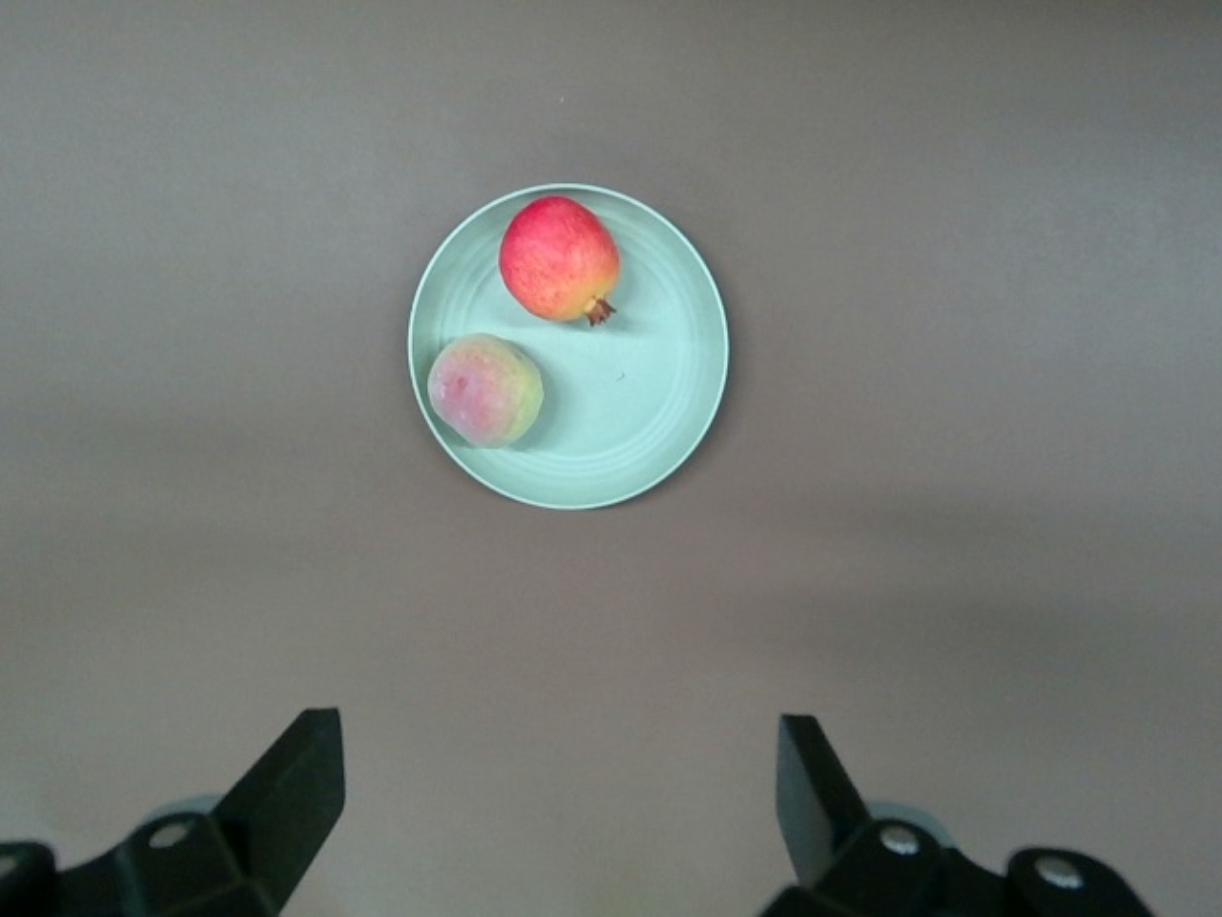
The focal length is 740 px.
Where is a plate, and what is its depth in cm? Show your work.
Location: (634, 383)
Opposite edges: (452, 232), (682, 462)
Apparent size = sqrt((682 - 452)^2 + (462 - 232)^2) = 325 px
Real size ≈ 22.7 cm
Depth = focal length * real size / apparent size = 740 * 22.7 / 325 = 51.7 cm
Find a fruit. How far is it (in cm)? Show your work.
Location: (558, 249)
Opposite edges: (551, 320), (567, 197)
Apparent size = sqrt((567 - 551)^2 + (320 - 197)^2) = 124 px
Real size ≈ 7.7 cm
Depth = focal length * real size / apparent size = 740 * 7.7 / 124 = 46.0 cm
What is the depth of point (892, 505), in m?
0.547
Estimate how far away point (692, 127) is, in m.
0.510
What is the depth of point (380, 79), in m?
0.521
